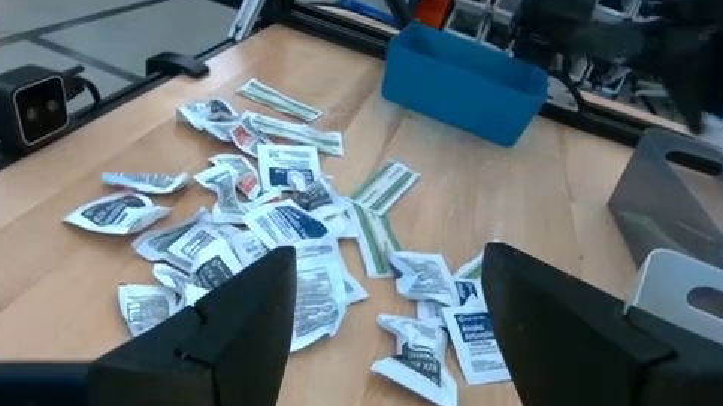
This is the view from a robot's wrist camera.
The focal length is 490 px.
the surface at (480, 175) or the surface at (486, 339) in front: surface at (486, 339)
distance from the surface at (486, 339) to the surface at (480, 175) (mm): 214
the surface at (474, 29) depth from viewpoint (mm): 2237
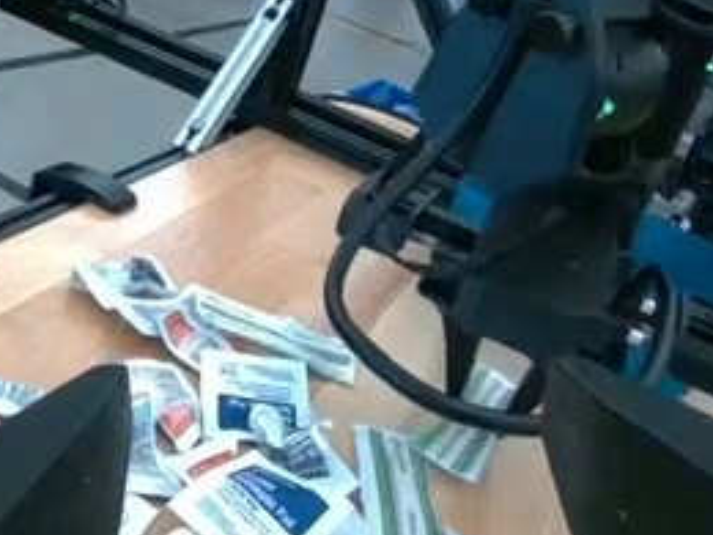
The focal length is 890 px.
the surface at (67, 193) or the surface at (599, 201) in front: surface at (599, 201)
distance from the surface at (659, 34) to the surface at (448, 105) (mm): 77
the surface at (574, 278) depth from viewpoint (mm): 348
